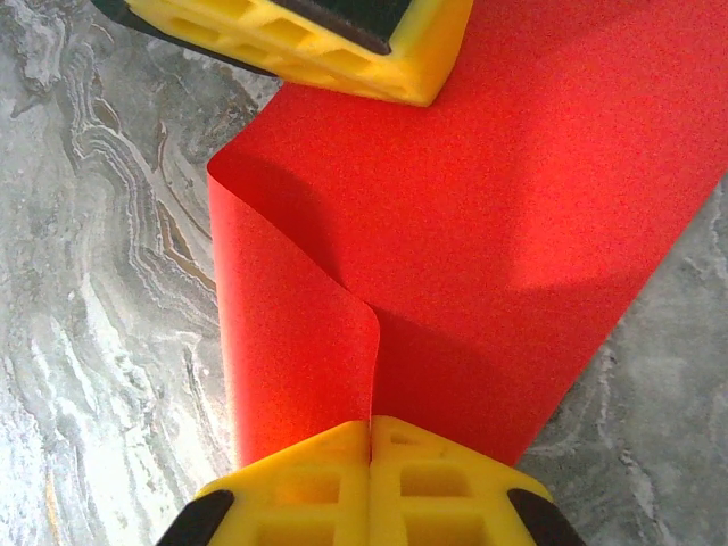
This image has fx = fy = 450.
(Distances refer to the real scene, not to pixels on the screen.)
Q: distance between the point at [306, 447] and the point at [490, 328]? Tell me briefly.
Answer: Looks like 1.7 in.
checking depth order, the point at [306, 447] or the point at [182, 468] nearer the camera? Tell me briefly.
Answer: It looks like the point at [306, 447] is nearer.
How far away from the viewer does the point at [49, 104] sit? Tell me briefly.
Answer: The camera is 5.8 in from the point at [49, 104].
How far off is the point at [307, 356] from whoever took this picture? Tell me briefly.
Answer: About 3.9 in from the camera.
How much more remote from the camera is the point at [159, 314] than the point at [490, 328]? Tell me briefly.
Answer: Estimated 1.2 in.
